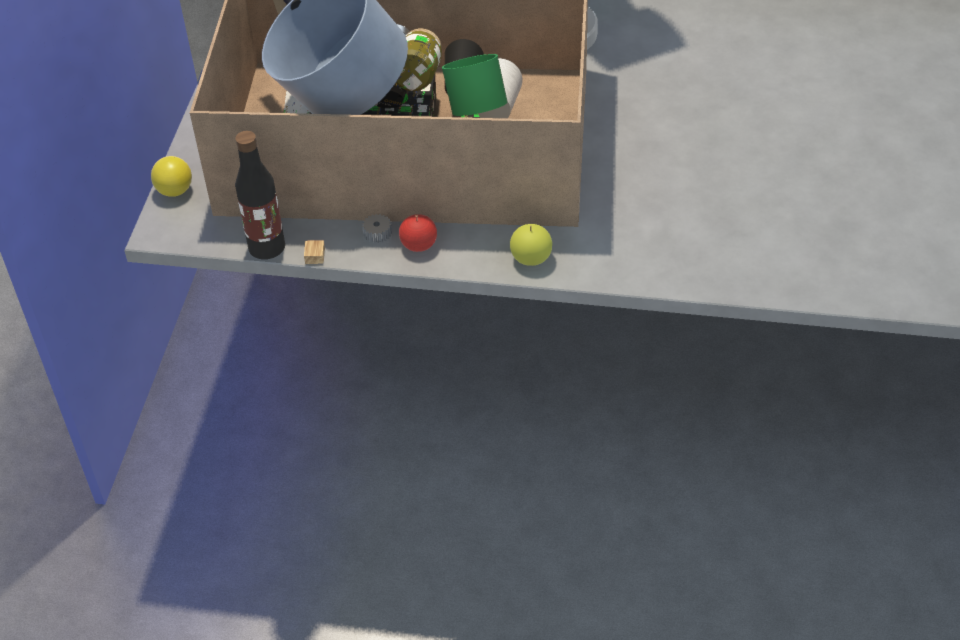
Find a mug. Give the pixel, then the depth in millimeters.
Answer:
(474, 85), 2380 millimeters

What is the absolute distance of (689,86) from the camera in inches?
106.33

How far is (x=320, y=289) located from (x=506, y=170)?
110.1 centimetres

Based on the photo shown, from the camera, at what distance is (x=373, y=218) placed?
8.123 ft

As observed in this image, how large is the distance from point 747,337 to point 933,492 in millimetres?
517

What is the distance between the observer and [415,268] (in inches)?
95.47

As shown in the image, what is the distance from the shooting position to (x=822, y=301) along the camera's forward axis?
2348mm

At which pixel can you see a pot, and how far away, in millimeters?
[321,39], 2485 millimeters

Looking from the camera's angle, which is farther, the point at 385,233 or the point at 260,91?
the point at 260,91

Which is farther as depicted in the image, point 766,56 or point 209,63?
point 766,56

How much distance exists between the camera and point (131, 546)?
2967mm

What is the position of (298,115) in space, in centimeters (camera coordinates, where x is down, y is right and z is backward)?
(-31.3, -27.7, -234.6)

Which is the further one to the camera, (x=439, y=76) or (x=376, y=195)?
(x=439, y=76)

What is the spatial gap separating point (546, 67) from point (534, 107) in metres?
0.107

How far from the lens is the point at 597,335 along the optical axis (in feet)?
10.794

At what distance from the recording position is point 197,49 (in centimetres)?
400.4

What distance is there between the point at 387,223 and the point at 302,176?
0.507 ft

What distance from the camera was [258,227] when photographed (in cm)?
239.7

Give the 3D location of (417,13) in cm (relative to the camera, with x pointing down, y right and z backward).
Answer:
(-53.4, -10.9, -267.3)
